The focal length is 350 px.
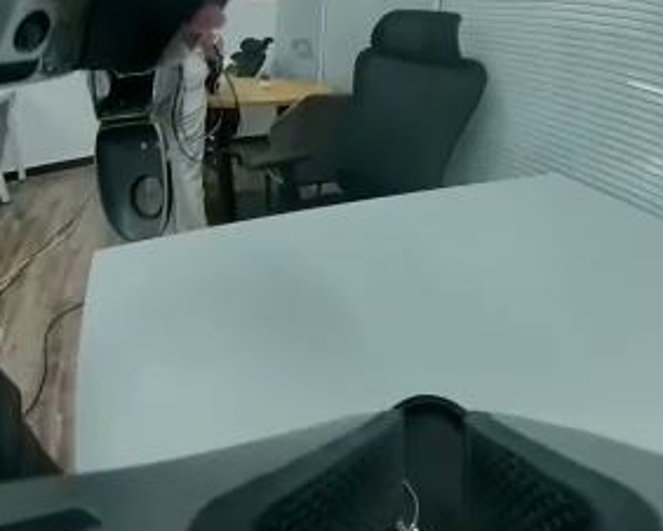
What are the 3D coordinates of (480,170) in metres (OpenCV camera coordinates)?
(0.485, -0.316, 1.071)

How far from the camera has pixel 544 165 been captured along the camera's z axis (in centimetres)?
83.8

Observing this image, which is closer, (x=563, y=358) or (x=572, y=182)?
(x=563, y=358)

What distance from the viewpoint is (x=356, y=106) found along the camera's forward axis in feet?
3.897

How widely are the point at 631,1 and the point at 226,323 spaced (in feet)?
3.252

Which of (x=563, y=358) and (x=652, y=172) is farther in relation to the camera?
(x=652, y=172)

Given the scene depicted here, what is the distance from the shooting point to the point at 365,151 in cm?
120.4

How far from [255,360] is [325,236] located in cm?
21.9

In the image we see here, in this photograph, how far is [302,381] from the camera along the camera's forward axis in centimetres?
30.0

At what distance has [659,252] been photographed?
44.4cm

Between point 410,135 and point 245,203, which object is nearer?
point 410,135

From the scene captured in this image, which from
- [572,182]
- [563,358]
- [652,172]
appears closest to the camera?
[563,358]

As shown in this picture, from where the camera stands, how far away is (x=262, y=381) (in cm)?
30.1

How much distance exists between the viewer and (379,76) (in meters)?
1.096

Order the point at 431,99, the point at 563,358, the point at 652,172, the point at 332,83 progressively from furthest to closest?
the point at 332,83, the point at 431,99, the point at 652,172, the point at 563,358

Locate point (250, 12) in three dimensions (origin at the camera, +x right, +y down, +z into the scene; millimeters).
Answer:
(-722, -1874, 2395)

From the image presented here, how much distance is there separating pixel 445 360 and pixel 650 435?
0.642 feet

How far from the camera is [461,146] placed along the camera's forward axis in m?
1.120

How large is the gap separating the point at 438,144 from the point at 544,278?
29.01 inches

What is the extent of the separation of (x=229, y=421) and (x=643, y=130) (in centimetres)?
91.5

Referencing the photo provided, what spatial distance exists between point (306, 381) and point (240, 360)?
0.062m

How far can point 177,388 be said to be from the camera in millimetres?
293

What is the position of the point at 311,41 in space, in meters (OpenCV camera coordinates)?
(-0.187, -1.362, 1.982)
